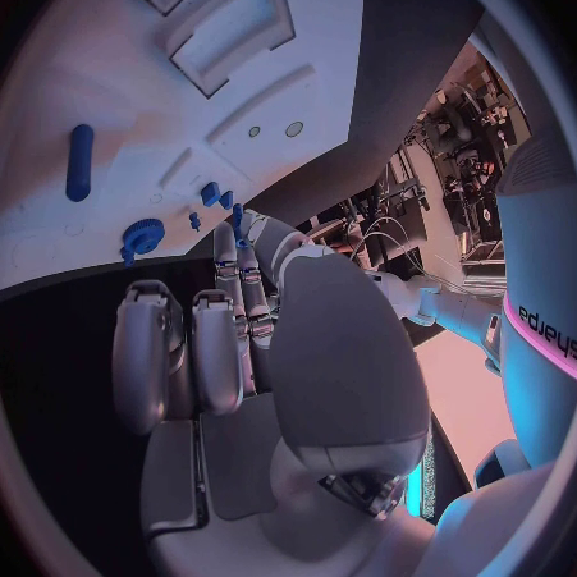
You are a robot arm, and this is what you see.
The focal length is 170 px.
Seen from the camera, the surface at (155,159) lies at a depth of 11.1 centimetres.
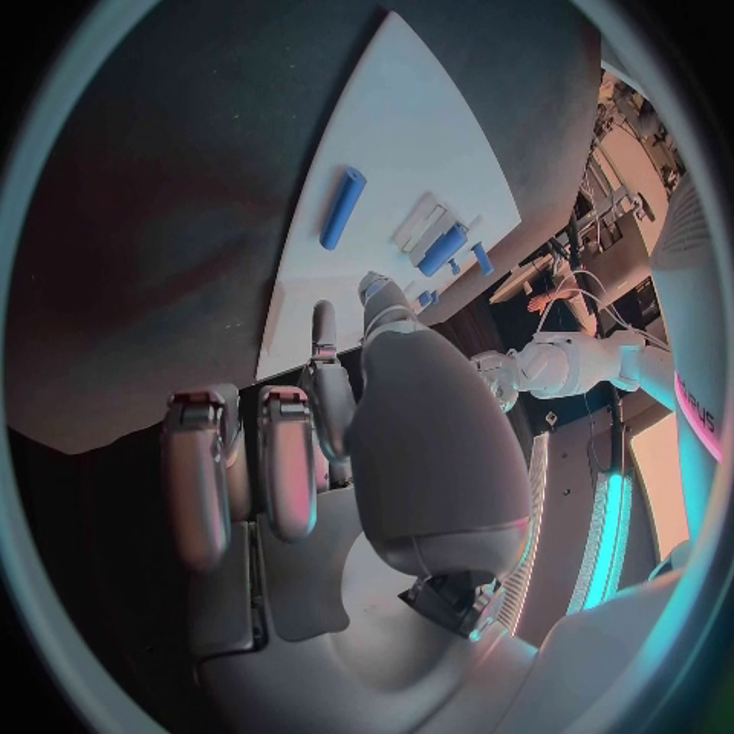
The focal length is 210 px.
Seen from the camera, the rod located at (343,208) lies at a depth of 11.5 centimetres.
